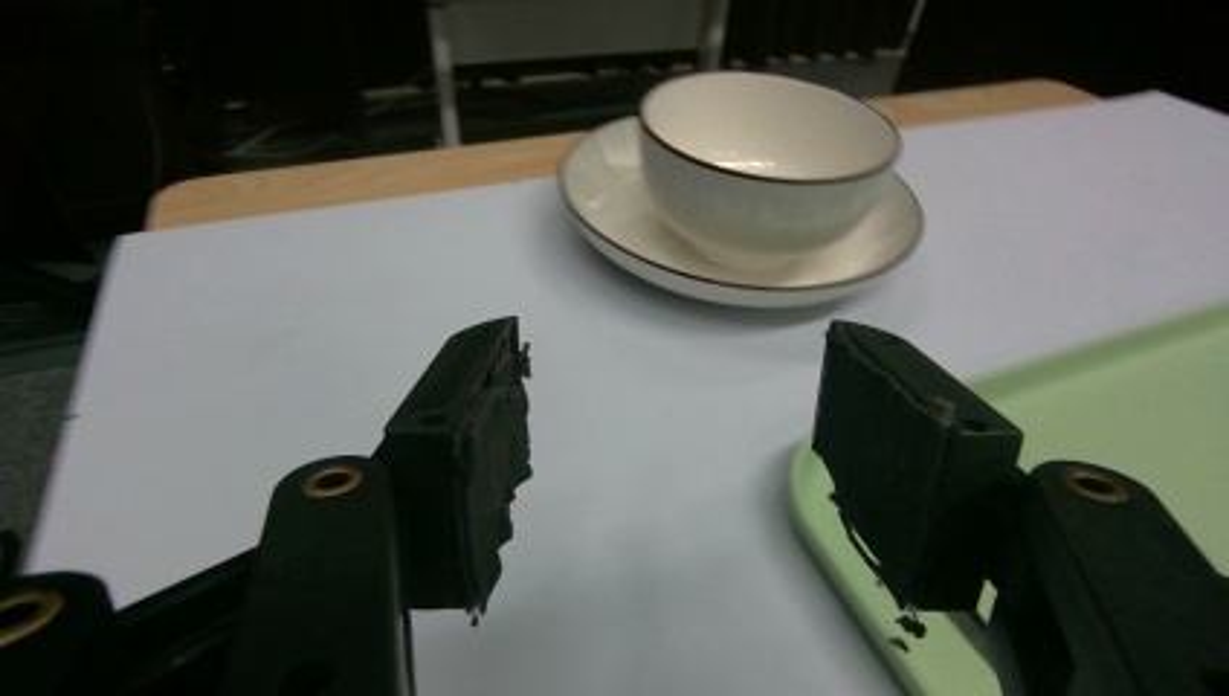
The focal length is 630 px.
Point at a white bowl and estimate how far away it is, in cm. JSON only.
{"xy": [769, 152], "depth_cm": 32.5}
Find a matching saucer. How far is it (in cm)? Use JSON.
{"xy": [621, 224], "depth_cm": 32.9}
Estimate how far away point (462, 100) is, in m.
1.998
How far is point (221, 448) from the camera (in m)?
0.221
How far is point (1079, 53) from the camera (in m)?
1.148
